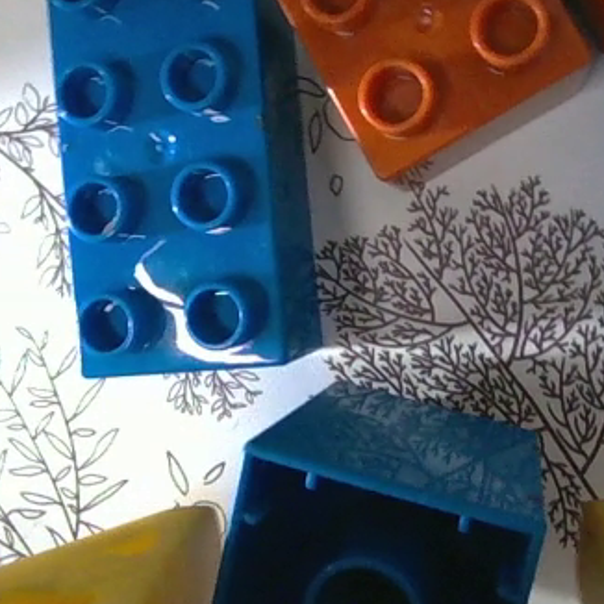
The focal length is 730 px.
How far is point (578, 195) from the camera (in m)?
0.110
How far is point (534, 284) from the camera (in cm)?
11.1
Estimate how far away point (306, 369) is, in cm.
11.7
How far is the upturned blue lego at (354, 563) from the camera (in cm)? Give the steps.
Actual size ≈ 3.1 cm
Endpoints: (226, 537), (527, 599)
Apparent size = √((527 - 226)² + (599 - 537)²) = 307 px
Depth = focal length · actual size / apparent size = 730 · 3.1 / 307 = 7.4 cm
